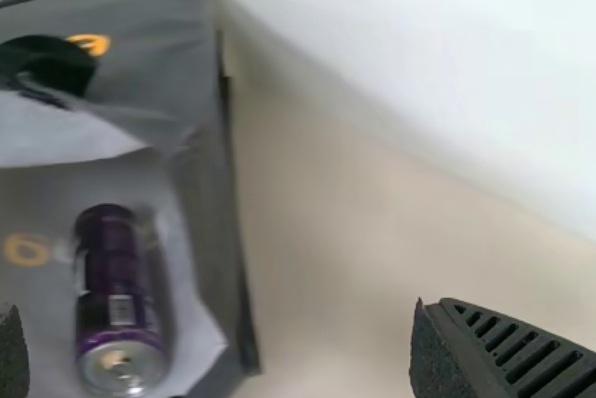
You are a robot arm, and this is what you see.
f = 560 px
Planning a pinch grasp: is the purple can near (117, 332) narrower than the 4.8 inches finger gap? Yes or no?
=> yes
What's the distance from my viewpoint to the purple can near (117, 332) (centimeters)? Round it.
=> That's 35 centimeters.
